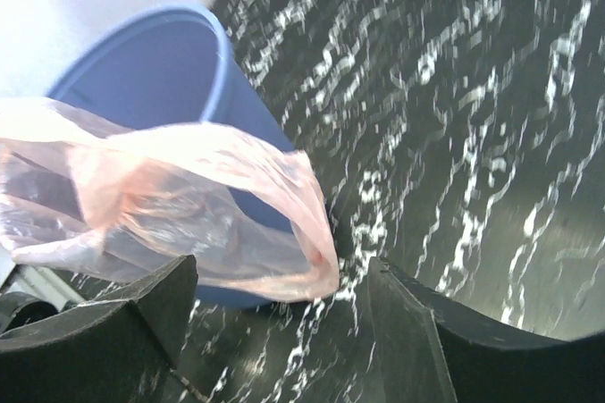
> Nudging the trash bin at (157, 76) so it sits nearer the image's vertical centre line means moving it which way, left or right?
right
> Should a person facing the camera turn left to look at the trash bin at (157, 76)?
no
